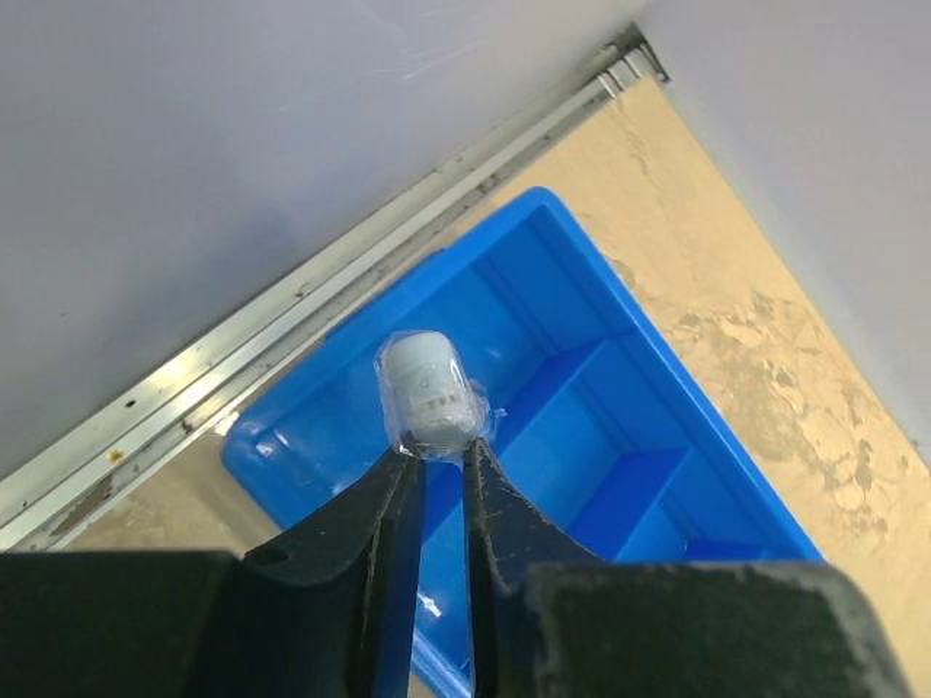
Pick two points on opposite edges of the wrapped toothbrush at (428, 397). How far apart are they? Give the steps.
Actual size ≈ 2.5 cm
Endpoints: (386, 430), (465, 370)
Apparent size = sqrt((465 - 386)^2 + (430 - 370)^2) = 99 px
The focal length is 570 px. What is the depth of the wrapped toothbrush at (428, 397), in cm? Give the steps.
Depth = focal length * actual size / apparent size = 570 * 2.5 / 99 = 14.4 cm
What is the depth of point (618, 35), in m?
0.498
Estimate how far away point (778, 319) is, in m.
0.498
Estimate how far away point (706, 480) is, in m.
0.335
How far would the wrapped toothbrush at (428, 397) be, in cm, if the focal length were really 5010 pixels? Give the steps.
Depth = focal length * actual size / apparent size = 5010 * 2.5 / 99 = 126.5 cm
